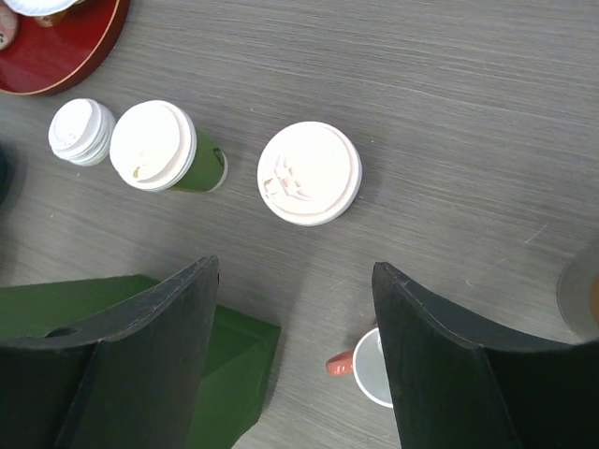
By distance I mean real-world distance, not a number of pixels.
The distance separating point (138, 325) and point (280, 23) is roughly 46 centimeters.
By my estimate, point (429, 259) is 39 centimeters from the camera.
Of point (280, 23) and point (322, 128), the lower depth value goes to point (322, 128).
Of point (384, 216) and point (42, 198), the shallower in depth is point (384, 216).
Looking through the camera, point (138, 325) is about 8 centimeters away.
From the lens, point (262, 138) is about 45 centimeters away.
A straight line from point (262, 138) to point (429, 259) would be 24 centimeters long.
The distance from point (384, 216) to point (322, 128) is 14 centimeters.
